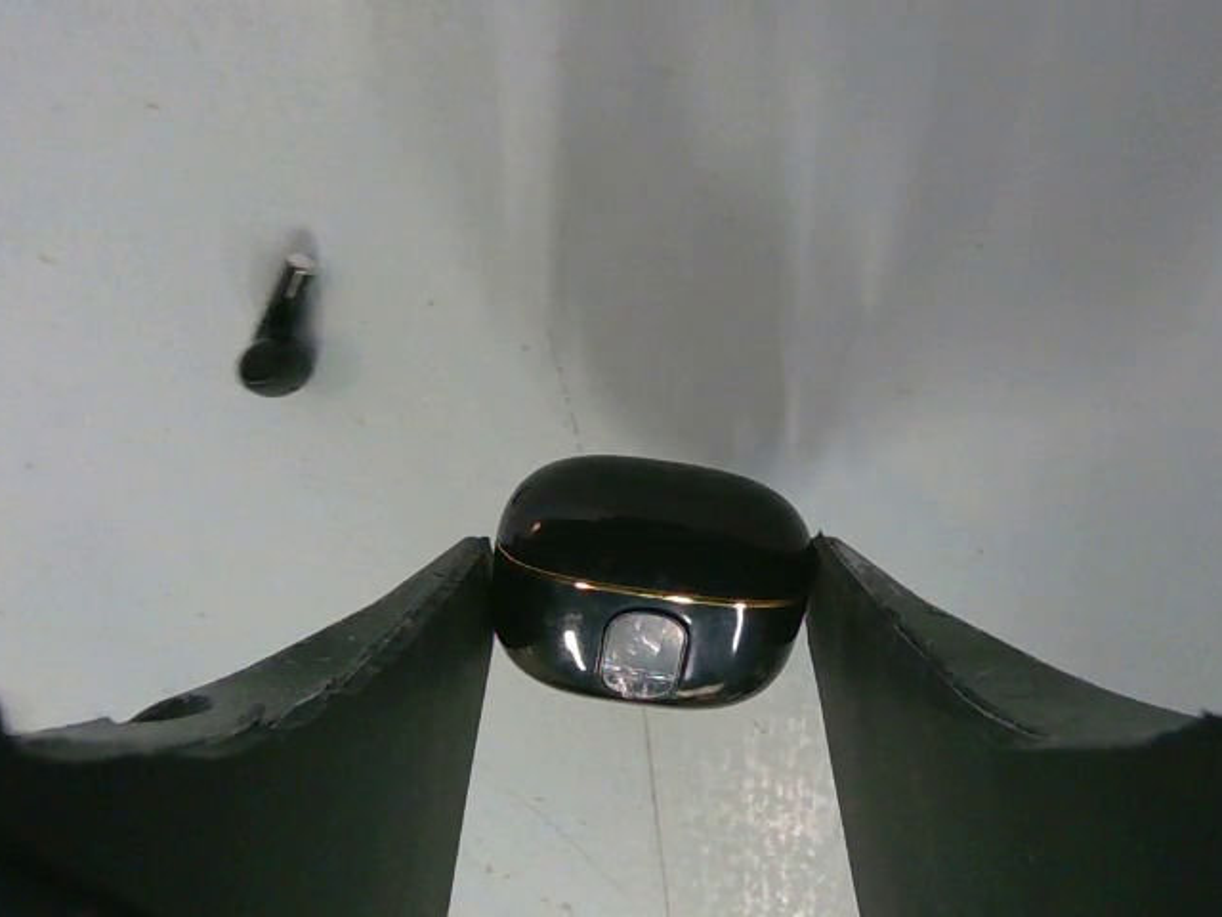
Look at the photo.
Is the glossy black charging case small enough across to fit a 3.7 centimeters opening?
No.
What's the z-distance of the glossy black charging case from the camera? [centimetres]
Around 12.8 centimeters.
